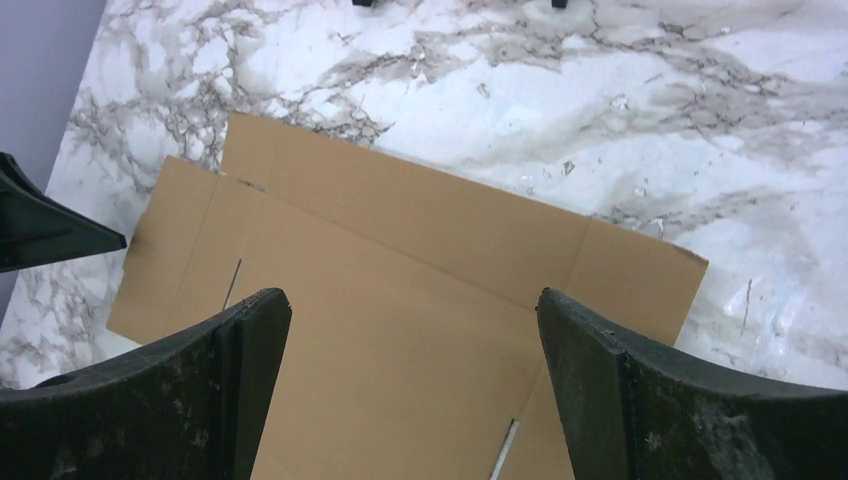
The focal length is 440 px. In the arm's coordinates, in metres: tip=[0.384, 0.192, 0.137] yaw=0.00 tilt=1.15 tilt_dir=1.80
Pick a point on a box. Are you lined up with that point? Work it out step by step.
Box: pixel (413, 257)
Where the gripper would land if it went straight down: (514, 314)
Offset right in the image ≈ -0.067 m
Offset up in the image ≈ 0.040 m
Image right, in the arm's axes = (cos(yaw), sin(yaw)) = (cos(0.00), sin(0.00)) = (1.000, 0.000)
Image up, in the arm's axes = (-sin(yaw), cos(yaw)) = (0.000, 1.000)
Move = offset right × image right + offset up × image up = -0.067 × (1.000, 0.000) + 0.040 × (0.000, 1.000) = (-0.067, 0.040) m
Goal = tip + move = (0.384, 0.192) + (-0.067, 0.040) = (0.317, 0.232) m
Distance to move = √((-0.067)² + 0.040²) = 0.078 m
Lined up (within 0.02 m)? 0.078 ≥ 0.02, so no
